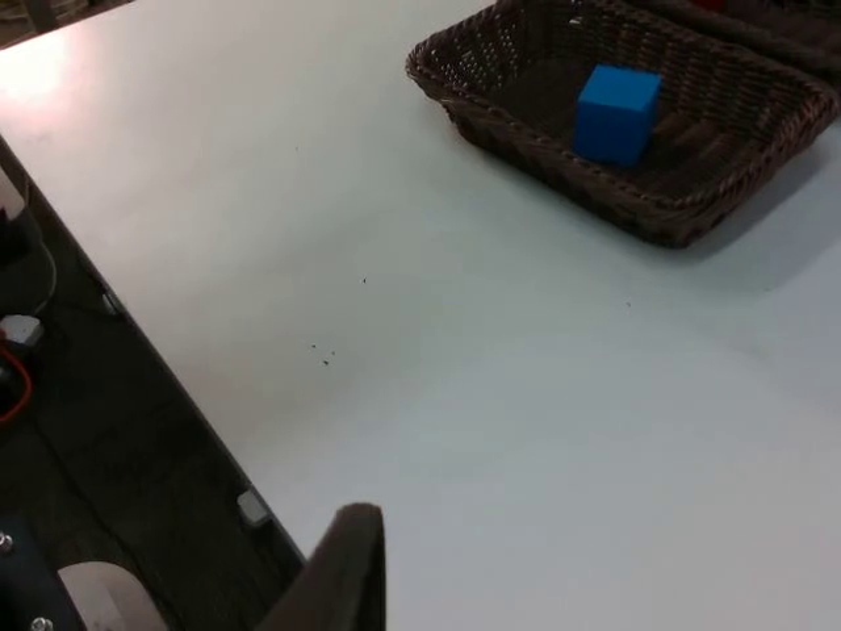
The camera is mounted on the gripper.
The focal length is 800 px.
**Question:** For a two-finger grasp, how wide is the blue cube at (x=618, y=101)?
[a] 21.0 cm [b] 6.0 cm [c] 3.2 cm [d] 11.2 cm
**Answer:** b

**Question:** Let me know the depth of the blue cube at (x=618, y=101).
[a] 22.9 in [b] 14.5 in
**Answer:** a

